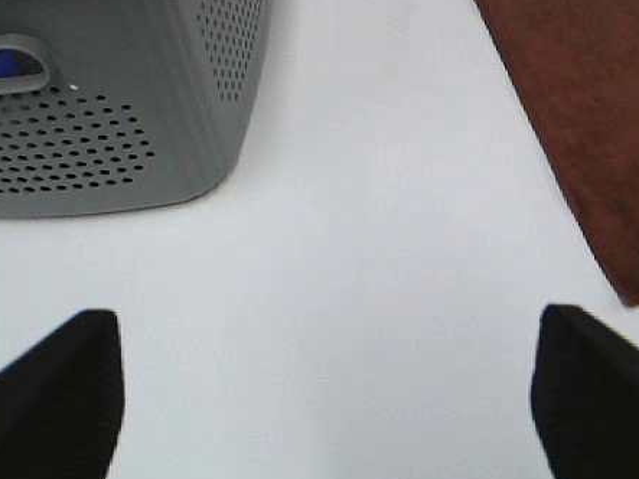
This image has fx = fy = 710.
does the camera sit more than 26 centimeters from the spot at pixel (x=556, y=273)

Yes.

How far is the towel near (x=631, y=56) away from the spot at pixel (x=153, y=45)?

About 33.4 centimeters.

